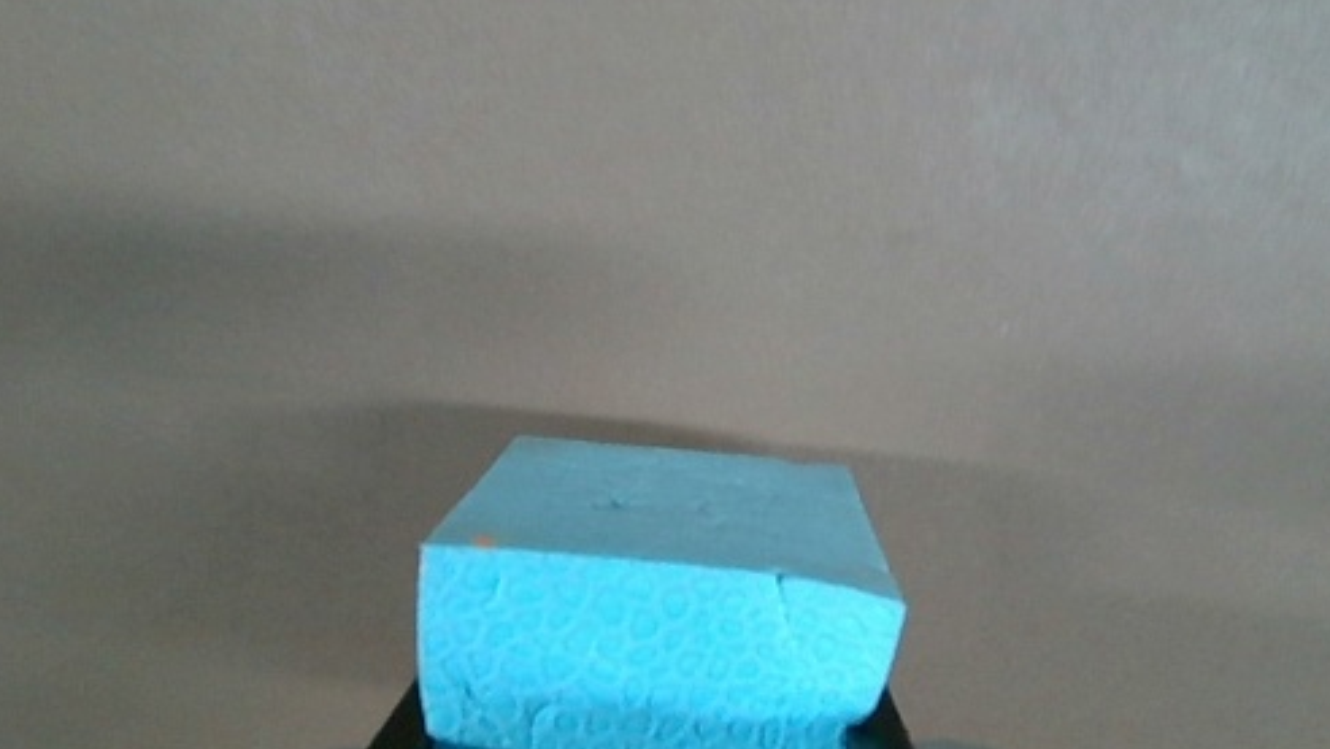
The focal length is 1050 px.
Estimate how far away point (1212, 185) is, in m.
0.231
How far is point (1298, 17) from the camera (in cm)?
22.7
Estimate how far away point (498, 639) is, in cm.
11.9
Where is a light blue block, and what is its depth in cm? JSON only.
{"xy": [658, 631], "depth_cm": 11.9}
